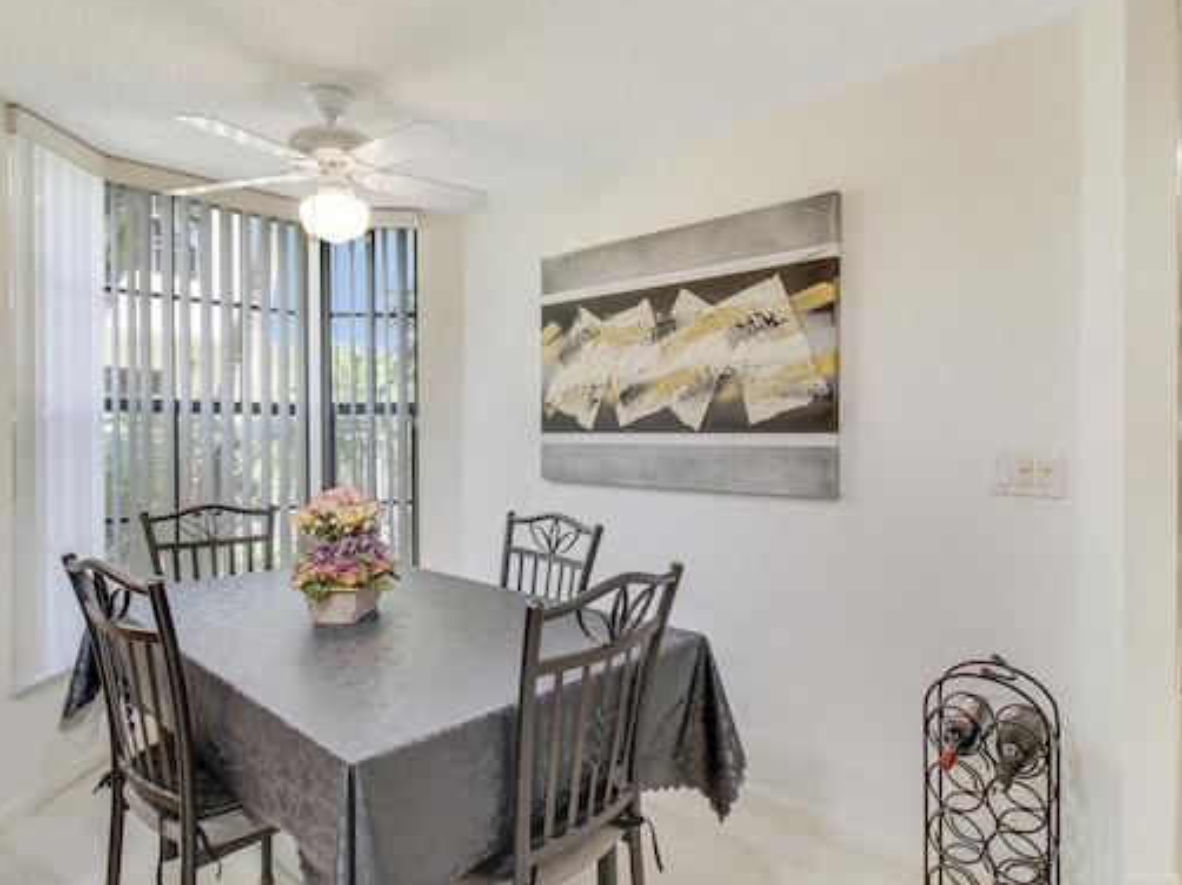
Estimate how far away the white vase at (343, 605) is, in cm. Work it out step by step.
Endpoints: (306, 606), (382, 596)
Real size ≈ 20.6 cm
Size in pixels = sqrt((382 - 306)^2 + (606 - 596)^2) = 77 px
Focal length ≈ 710 px
Distance = focal length * real size / size in pixels = 710 * 20.6 / 77 = 189.9 cm
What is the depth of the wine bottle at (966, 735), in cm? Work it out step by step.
Endpoints: (961, 693), (950, 770)
Real size ≈ 20.7 cm
Size in pixels = sqrt((961 - 950)^2 + (770 - 693)^2) = 78 px
Distance = focal length * real size / size in pixels = 710 * 20.7 / 78 = 188.4 cm
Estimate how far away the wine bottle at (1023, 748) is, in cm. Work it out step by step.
Endpoints: (1013, 704), (1005, 791)
Real size ≈ 22.2 cm
Size in pixels = sqrt((1013 - 1005)^2 + (791 - 704)^2) = 87 px
Distance = focal length * real size / size in pixels = 710 * 22.2 / 87 = 181.2 cm
